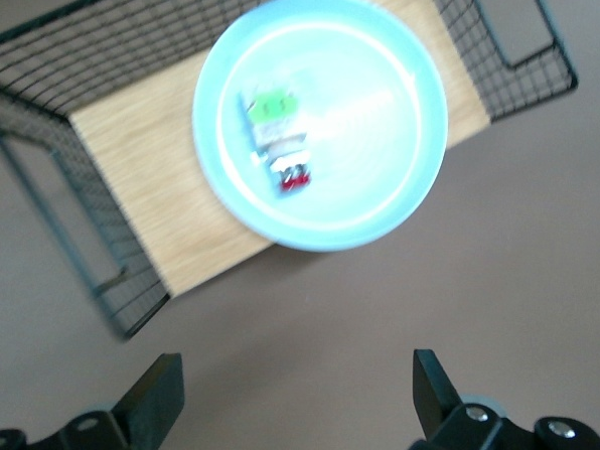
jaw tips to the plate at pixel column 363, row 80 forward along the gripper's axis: 6.1 in
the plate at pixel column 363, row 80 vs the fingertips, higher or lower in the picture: Higher
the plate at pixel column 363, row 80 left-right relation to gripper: Right
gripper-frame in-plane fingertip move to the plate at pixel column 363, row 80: Right 1.6 in / up 6.0 in
